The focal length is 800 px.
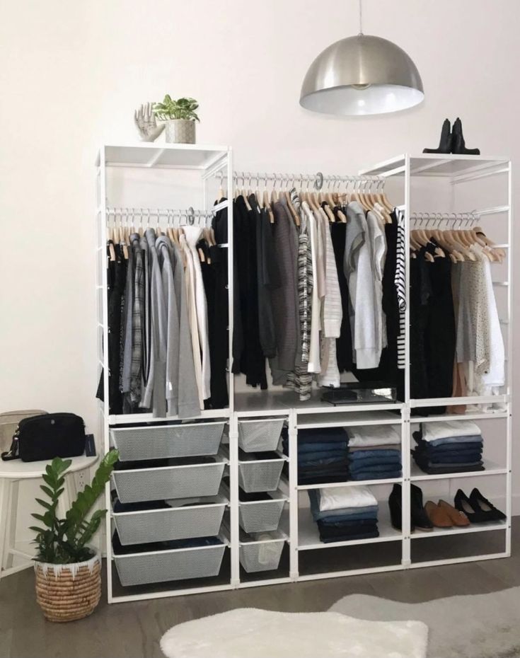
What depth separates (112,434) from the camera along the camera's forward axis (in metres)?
3.59

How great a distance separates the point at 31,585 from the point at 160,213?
191 centimetres

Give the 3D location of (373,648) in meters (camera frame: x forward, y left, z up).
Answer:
(3.06, -0.44, -1.23)

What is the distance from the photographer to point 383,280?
12.8 feet

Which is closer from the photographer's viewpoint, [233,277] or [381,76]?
[381,76]

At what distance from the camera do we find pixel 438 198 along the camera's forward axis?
15.1 ft

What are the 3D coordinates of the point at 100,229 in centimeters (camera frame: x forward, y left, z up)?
(397, 79, 49)

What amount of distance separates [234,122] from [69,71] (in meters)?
0.89

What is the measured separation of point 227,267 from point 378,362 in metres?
0.88

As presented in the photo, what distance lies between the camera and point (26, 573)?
389 centimetres

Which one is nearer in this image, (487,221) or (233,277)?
(233,277)

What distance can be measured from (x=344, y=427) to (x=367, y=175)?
4.56 feet

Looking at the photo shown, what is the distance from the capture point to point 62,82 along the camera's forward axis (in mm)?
4035

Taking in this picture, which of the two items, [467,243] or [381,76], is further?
[467,243]

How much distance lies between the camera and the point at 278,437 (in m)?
3.80

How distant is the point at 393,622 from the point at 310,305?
1448mm

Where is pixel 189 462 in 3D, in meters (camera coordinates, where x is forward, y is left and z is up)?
(3.71, 0.33, -0.62)

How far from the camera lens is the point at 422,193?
15.0 ft

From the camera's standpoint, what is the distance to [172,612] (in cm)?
345

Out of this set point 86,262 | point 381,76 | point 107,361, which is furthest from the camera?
point 86,262

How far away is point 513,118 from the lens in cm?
475

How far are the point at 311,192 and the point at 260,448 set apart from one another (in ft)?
4.66

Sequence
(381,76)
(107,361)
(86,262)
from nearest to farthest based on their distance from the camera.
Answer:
(381,76), (107,361), (86,262)
